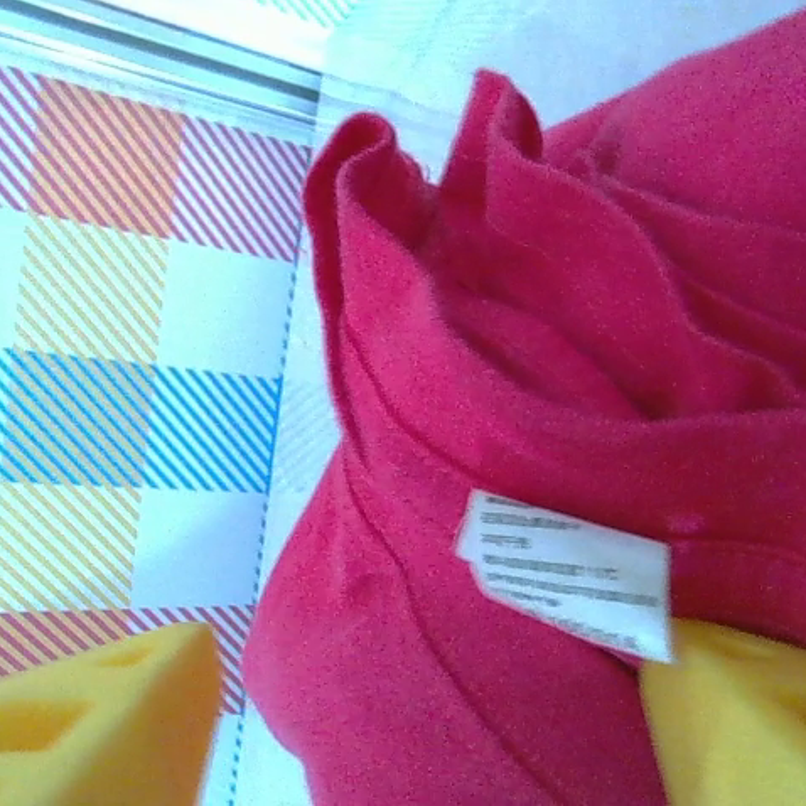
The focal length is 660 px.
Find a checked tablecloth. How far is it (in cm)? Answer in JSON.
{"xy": [93, 334], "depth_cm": 44.2}
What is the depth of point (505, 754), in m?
0.088
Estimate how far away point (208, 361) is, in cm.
47.5
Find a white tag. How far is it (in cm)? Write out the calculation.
Pixel: (567, 575)
Endpoints: (458, 545), (670, 606)
Apparent span = √((670 - 458)² + (606 - 545)²) = 221 px
Actual span ≈ 2.7 cm
Depth = focal length · actual span / apparent span = 660 · 2.7 / 221 = 8.1 cm
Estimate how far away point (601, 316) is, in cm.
9.1
